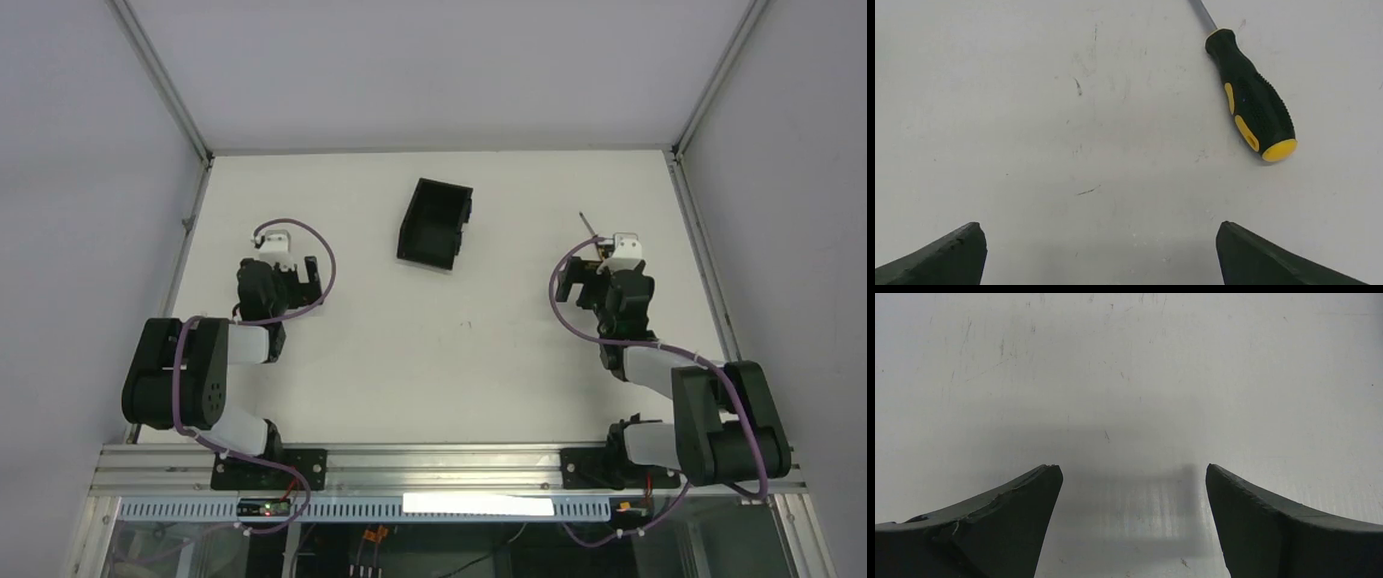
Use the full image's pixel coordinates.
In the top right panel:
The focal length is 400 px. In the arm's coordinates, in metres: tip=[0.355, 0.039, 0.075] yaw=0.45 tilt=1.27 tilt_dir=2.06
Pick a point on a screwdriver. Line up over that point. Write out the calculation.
Screwdriver: pixel (1251, 108)
Going straight down, the gripper lands at: (1120, 261)
Error right in the image: about 0.071 m
Error up in the image: about 0.073 m
Image right, in the arm's axes = (cos(yaw), sin(yaw)) = (cos(0.45), sin(0.45)) = (0.900, 0.435)
Image up, in the arm's axes = (-sin(yaw), cos(yaw)) = (-0.435, 0.900)
Move = error right * image right + error up * image up = 0.071 * (0.900, 0.435) + 0.073 * (-0.435, 0.900) = (0.032, 0.097) m
Target = tip + move = (0.355, 0.039) + (0.032, 0.097) = (0.387, 0.136) m
Length of the move = sqrt(0.032^2 + 0.097^2) = 0.102 m
Lined up already (within 0.02 m)? 0.102 >= 0.02, so no
